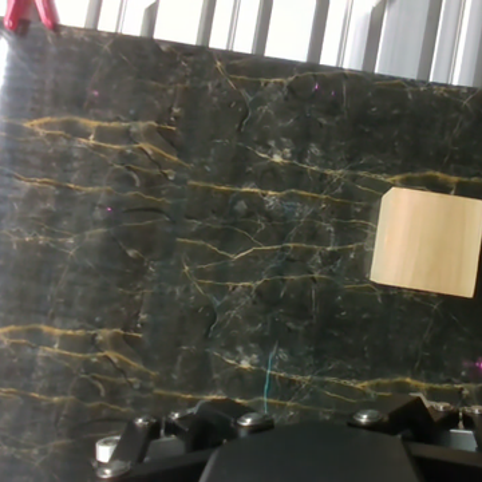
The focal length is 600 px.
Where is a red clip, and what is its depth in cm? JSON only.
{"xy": [12, 20], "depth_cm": 42.4}
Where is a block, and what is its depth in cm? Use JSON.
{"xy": [431, 222], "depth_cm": 37.1}
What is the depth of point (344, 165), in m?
0.430
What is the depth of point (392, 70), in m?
0.434
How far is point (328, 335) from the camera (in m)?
0.424
